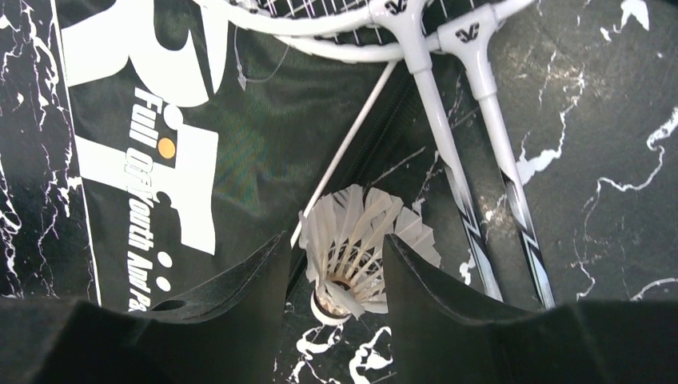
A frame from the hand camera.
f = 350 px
does the white shuttlecock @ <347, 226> fall within 1.7 inches of gripper tips
Answer yes or no.
yes
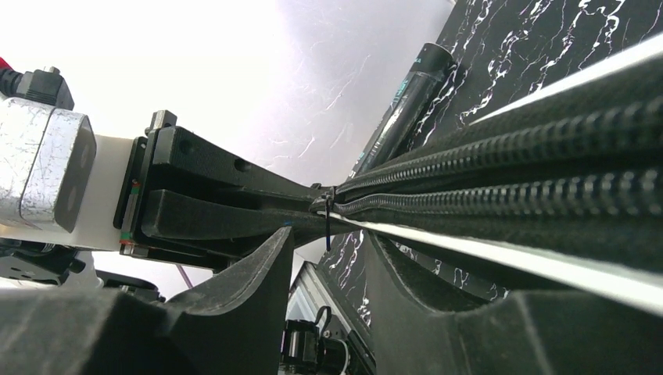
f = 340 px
does the zipper teeth @ <620, 129> fall within 6 inches of gripper tips
Answer yes or no.
yes
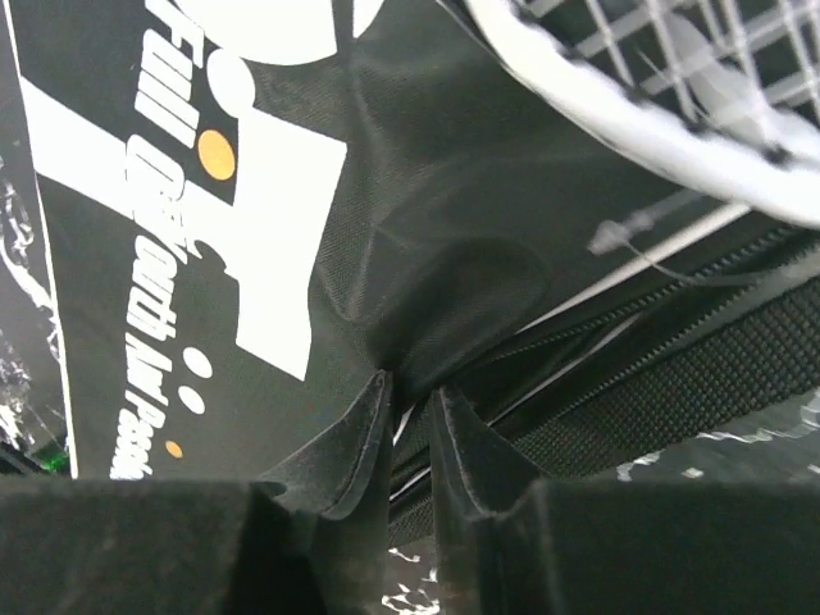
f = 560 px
does the zipper teeth @ <782, 233> fall within 2 inches of gripper tips
Answer yes or no.
no
